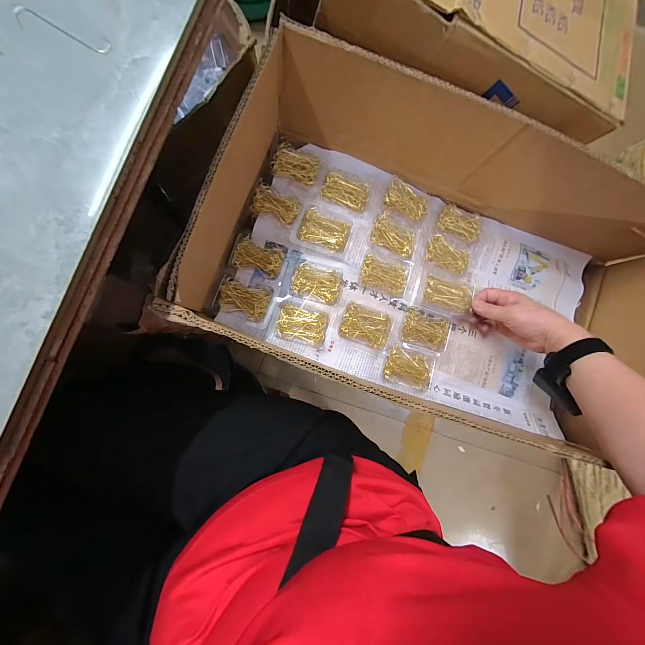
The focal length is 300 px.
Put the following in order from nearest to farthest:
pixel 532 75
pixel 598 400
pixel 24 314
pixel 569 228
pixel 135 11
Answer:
pixel 24 314 < pixel 135 11 < pixel 598 400 < pixel 532 75 < pixel 569 228

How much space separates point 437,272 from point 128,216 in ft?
1.39

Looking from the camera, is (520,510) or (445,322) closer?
(445,322)

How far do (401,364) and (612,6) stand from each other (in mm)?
621

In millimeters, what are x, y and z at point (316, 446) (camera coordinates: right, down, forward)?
(-7, 157, 382)

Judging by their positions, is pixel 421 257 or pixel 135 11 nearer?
pixel 135 11

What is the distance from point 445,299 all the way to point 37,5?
1.608 feet

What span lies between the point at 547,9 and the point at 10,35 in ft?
1.96

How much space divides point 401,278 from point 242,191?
26.1cm

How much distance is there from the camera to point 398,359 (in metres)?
0.45

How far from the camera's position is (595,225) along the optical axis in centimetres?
46.9

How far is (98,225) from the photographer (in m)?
0.21

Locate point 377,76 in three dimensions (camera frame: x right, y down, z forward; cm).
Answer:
(5.9, -26.8, 32.8)

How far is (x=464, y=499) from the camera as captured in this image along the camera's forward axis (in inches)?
40.54

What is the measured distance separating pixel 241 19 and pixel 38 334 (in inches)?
25.02

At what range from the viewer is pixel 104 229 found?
218 millimetres

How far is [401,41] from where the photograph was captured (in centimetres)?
38.5

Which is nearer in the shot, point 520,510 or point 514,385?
point 514,385

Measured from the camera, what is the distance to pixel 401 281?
0.46m

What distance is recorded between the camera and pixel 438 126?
0.37 metres

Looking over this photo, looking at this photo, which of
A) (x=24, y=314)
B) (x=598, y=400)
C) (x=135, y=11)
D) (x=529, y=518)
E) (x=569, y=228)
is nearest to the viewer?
(x=24, y=314)

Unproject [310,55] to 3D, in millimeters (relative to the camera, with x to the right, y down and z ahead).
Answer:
(-13, -290, 327)

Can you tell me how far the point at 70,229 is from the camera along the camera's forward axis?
0.682ft
